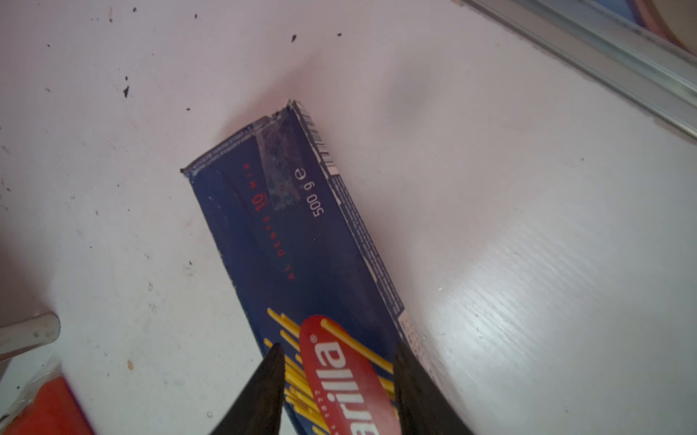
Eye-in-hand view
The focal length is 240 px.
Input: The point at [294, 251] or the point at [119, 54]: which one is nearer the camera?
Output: The point at [294, 251]
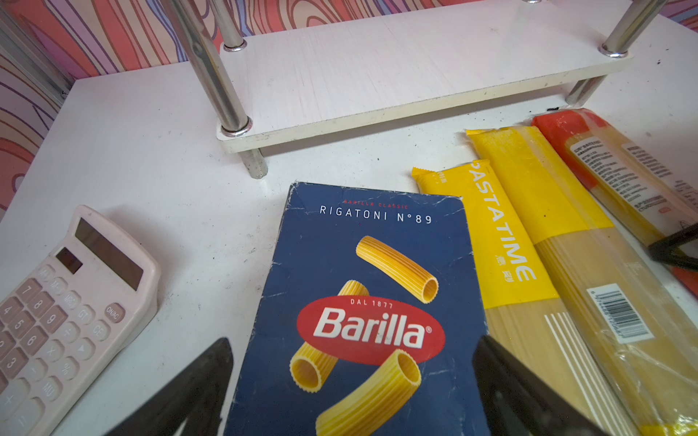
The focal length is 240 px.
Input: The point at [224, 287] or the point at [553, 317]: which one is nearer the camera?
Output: The point at [553, 317]
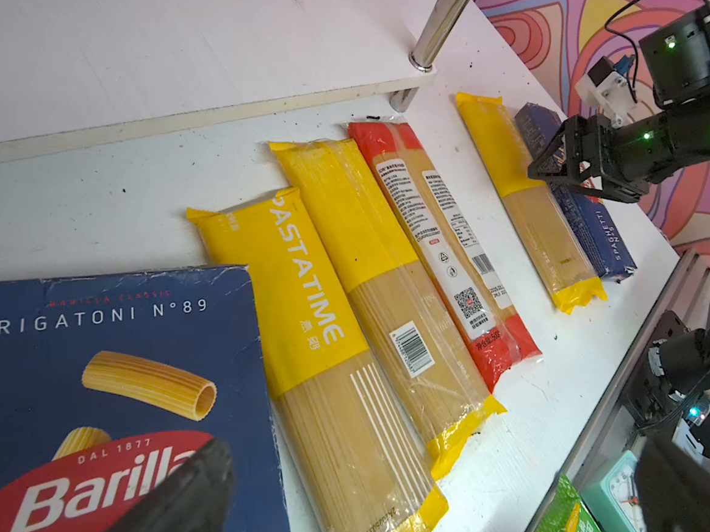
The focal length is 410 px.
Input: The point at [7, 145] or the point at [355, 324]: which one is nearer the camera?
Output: The point at [7, 145]
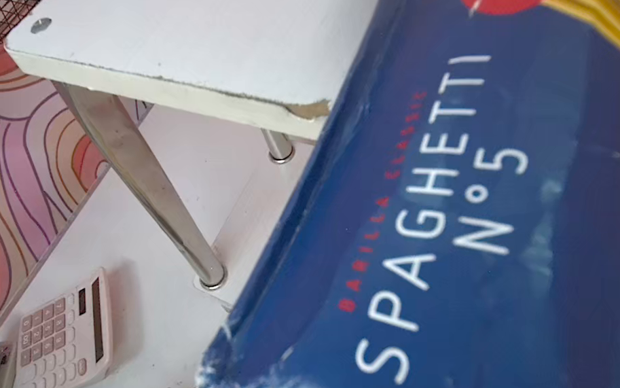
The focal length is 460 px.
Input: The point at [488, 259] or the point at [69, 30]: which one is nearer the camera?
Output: The point at [488, 259]
